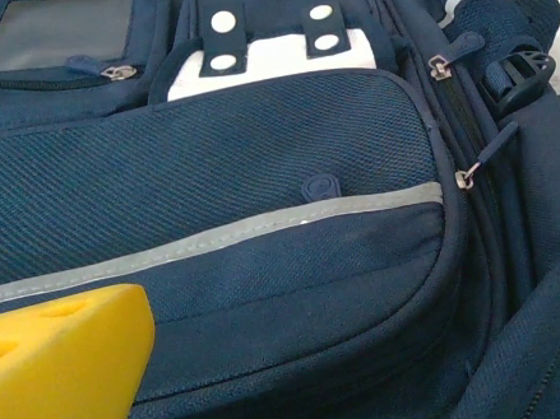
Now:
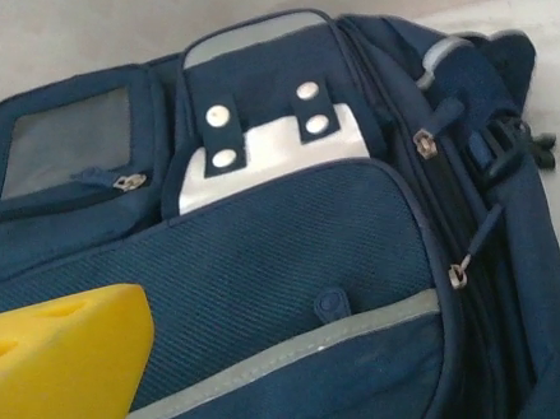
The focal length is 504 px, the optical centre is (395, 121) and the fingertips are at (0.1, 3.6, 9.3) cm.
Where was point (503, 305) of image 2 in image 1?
[509, 220]
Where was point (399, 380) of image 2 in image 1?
[389, 260]
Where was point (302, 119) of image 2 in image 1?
[312, 37]
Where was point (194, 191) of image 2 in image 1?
[186, 84]
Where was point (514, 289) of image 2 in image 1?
[523, 205]
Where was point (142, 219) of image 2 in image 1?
[126, 104]
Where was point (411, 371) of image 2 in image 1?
[404, 253]
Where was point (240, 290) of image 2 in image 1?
[222, 169]
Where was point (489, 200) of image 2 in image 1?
[502, 124]
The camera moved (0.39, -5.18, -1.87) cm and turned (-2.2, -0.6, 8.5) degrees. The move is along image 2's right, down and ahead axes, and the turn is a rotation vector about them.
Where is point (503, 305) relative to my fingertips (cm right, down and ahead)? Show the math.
In image 1: (509, 220)
Lens distortion: small
Corrected for the turn = (509, 220) rotated by (2.2, 0.6, -8.5) degrees = (526, 182)
Parallax in y = 182 - 305 = -123 px
Pixels from centre = 182 - 121 = 61 px
Depth = (focal length * move down - pixels from centre * move ahead) / parallax = (504 * (-5.18) - 61 * (-1.87)) / (-123) = (-2610.72 - (-114.07)) / (-123) = -2496.65 / (-123) = 20.3 cm
Right of the camera = (x - centre x) * depth / focal length = (503 - 395) * 20.3 / 504 = 4.4 cm
Down from the camera = (y - centre y) * depth / focal length = (305 - 121) * 20.3 / 504 = 7.4 cm
From the fingertips = (right, down, depth) - fingertips = (4.4, 7.4, 20.3) - (0.1, 3.6, 9.3) = (4.3, 3.8, 11.0) cm
Would closing now pinch that exact spot? no
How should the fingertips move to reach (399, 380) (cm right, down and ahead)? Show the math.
In image 1: (389, 260)
Lens distortion: small
Corrected for the turn = (389, 260) rotated by (2.2, 0.6, -8.5) degrees = (413, 238)
Parallax in y = 238 - 380 = -142 px
Pixels from centre = 238 - 121 = 117 px
Depth = (focal length * move down - pixels from centre * move ahead) / parallax = (504 * (-5.18) - 117 * (-1.87)) / (-142) = (-2610.72 - (-218.79)) / (-142) = -2391.93 / (-142) = 16.8 cm
Right of the camera = (x - centre x) * depth / focal length = (399 - 395) * 16.8 / 504 = 0.1 cm
Down from the camera = (y - centre y) * depth / focal length = (380 - 121) * 16.8 / 504 = 8.6 cm
From the fingertips = (right, down, depth) - fingertips = (0.1, 8.6, 16.8) - (0.1, 3.6, 9.3) = (0.0, 5.0, 7.5) cm
Would closing now pinch that exact spot? no
